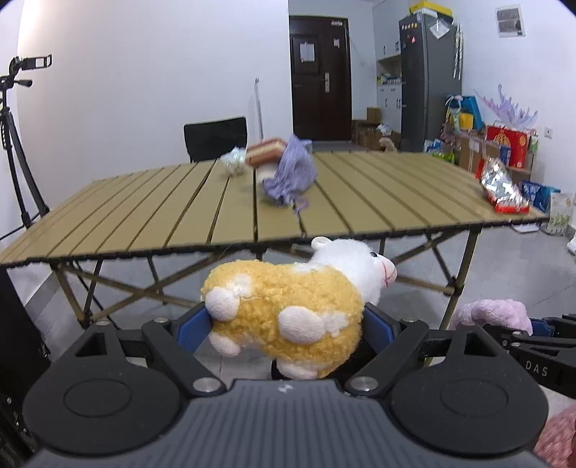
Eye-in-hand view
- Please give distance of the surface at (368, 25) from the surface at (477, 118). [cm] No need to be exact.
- 267cm
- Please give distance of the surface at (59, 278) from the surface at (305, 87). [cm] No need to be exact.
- 417cm
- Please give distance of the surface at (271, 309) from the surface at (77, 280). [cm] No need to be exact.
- 144cm
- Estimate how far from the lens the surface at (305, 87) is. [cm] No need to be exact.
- 368cm
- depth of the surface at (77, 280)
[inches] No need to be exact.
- 42in
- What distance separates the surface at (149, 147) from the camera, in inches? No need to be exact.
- 70in
